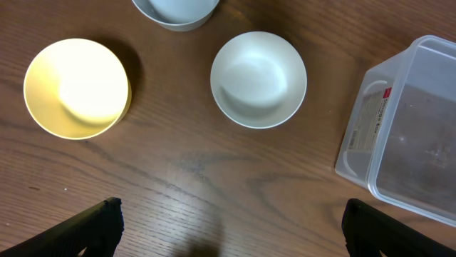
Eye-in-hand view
Looking down the gripper's axis, how far ahead of the tips is the yellow bowl seen at <76, 85>?
A: 80.8 centimeters B: 23.4 centimeters C: 35.4 centimeters D: 53.5 centimeters
=> B
How much left-right adjustment before the fingers are lined up with the yellow bowl seen at <76, 85>?
A: right: 20.7 centimeters B: left: 20.7 centimeters
=> B
How much do the fingers need to go left or right to get in line with the white cup seen at <179, 15>?
A: left: 7.0 centimeters B: right: 7.0 centimeters
=> A
